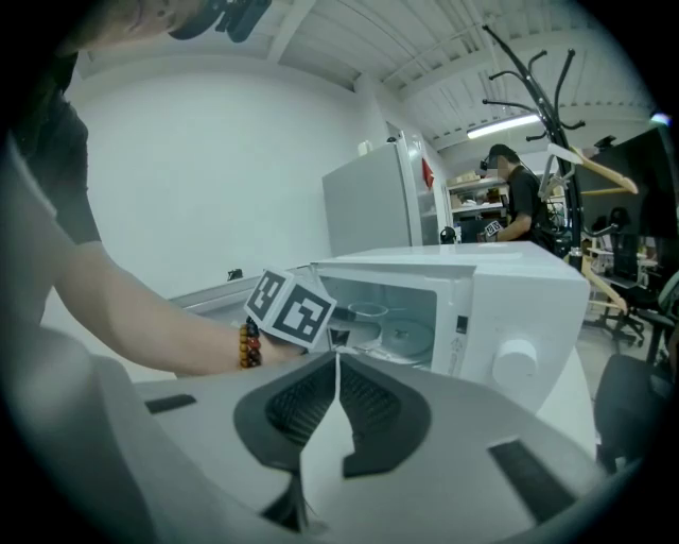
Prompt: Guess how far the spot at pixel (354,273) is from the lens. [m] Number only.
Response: 0.285

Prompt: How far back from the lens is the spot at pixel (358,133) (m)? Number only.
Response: 1.227

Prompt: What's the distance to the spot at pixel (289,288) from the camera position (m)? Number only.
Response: 0.159

